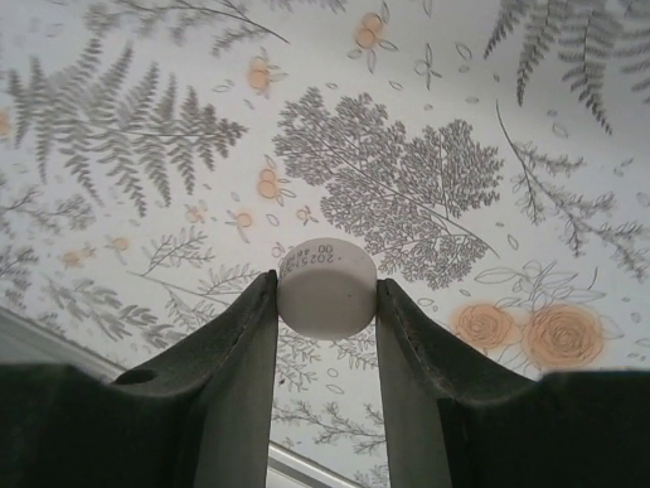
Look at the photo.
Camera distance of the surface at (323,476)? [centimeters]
33.3
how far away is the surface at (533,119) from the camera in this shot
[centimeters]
23.4
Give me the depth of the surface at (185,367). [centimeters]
8.0
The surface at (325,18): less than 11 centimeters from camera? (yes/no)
No.
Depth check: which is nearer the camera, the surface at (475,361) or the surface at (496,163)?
surface at (475,361)
